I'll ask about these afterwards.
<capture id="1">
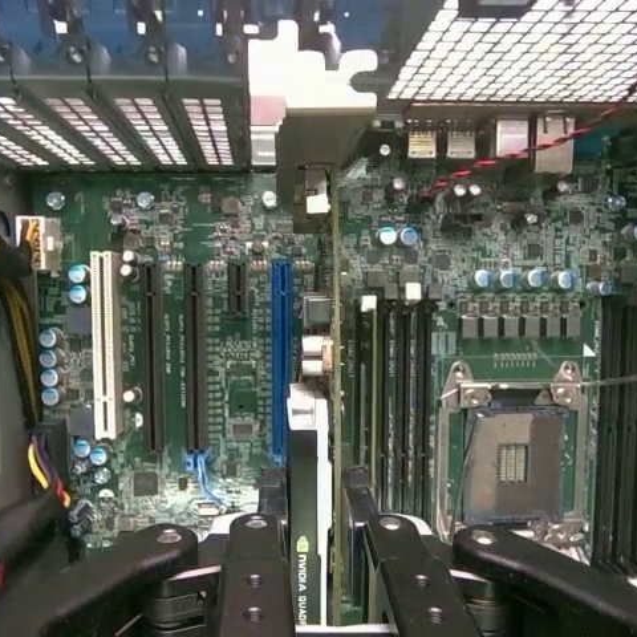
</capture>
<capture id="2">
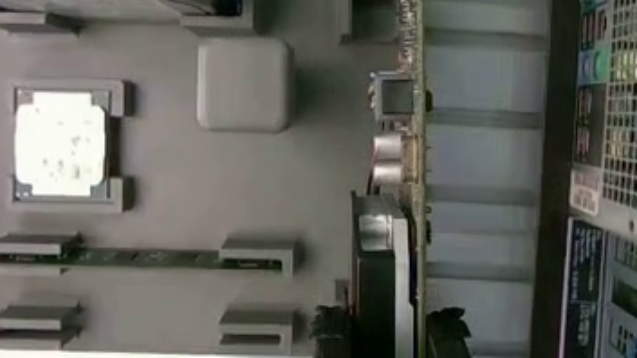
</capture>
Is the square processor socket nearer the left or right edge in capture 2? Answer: left
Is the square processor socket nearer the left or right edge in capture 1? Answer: right
